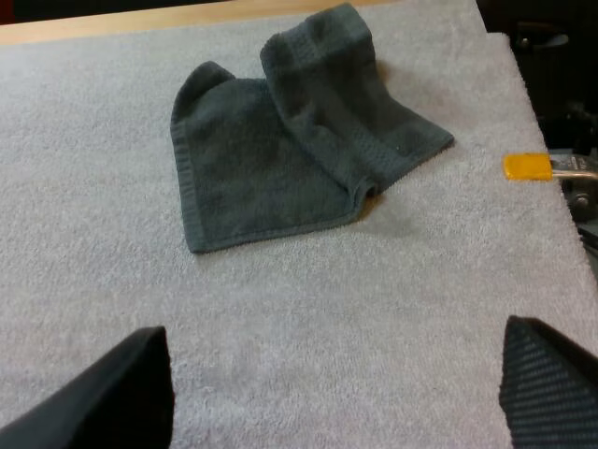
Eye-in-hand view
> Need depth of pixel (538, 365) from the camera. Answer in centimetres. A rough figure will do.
10 centimetres.
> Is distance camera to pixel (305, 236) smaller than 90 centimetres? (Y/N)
Y.
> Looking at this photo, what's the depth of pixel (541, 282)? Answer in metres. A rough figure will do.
0.38 metres.
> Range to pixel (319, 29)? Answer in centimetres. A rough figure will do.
53 centimetres.
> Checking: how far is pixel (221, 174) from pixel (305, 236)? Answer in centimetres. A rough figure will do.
10 centimetres.
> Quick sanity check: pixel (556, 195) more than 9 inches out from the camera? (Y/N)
Y.
